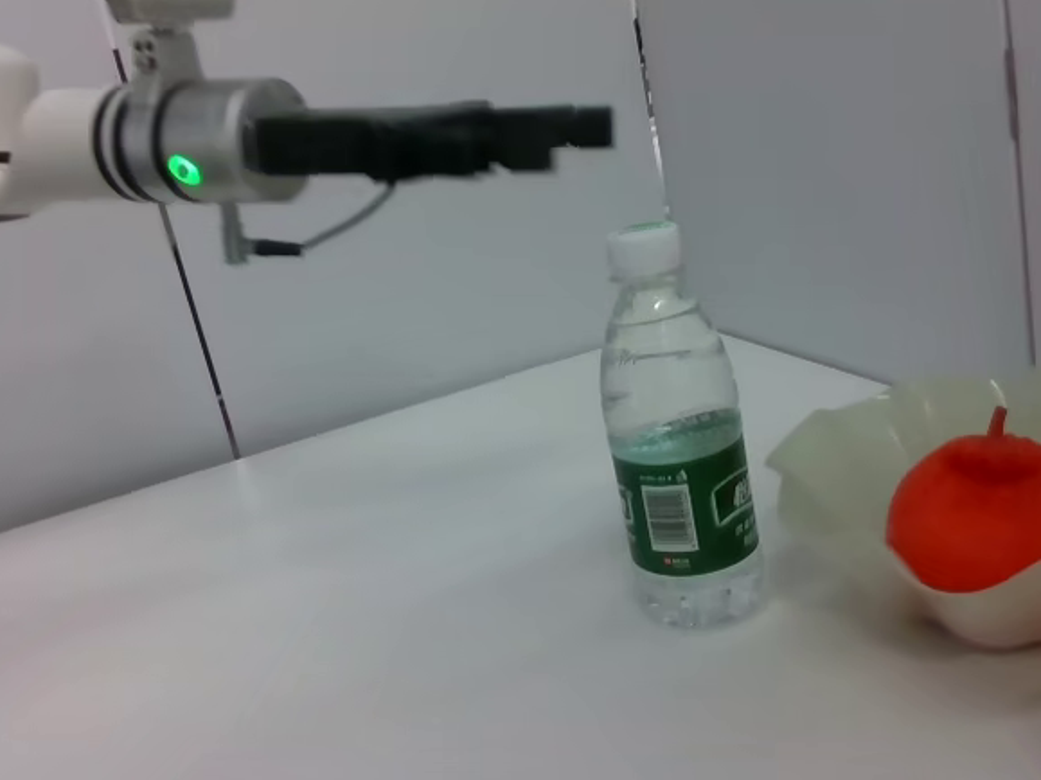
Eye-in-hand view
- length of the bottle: 18 cm
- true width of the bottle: 6 cm
